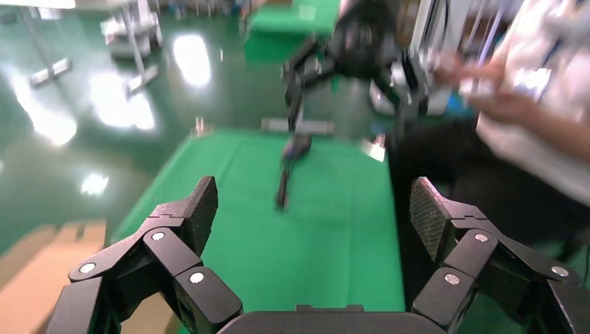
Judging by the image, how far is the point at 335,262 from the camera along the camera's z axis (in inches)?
23.95

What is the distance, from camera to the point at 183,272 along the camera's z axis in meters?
0.088

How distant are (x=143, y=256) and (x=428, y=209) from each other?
0.120 metres

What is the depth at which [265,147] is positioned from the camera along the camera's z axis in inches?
34.01

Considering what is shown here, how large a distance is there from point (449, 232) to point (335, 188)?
64.1cm

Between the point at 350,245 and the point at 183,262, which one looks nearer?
the point at 183,262

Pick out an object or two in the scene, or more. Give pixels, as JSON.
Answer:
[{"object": "seated person", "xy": [529, 104]}]

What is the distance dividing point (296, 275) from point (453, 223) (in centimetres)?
50.5

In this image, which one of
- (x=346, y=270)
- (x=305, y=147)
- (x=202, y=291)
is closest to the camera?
(x=202, y=291)

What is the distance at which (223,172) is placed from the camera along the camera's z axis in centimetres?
78.3

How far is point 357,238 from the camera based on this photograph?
2.145 feet

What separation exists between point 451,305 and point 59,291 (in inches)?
24.29

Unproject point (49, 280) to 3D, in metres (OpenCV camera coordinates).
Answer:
(-0.425, 0.189, 0.517)

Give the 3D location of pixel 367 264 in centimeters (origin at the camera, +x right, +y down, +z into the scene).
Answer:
(14.5, 18.8, 60.8)

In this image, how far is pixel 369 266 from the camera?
0.605 m

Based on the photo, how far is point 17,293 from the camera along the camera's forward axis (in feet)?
1.688

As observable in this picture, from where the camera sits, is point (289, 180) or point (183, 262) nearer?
point (183, 262)

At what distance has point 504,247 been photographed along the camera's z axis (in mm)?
103
